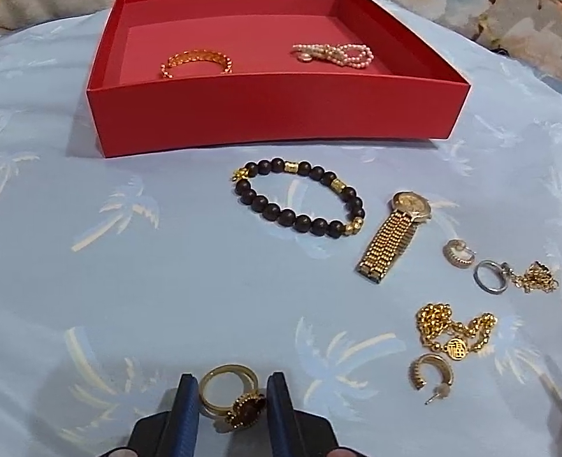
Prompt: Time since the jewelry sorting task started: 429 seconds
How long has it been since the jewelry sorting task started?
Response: It has been 429 seconds since the jewelry sorting task started.

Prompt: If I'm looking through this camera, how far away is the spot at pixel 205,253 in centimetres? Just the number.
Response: 17.0

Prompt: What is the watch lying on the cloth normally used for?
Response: It is normally worn on the wrist to tell the time.

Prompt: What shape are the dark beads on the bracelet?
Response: The dark beads are round.

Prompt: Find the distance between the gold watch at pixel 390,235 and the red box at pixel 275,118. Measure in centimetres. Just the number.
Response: 9.5

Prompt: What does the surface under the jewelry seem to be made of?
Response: It seems to be made of fabric, like a patterned bedsheet or tablecloth.

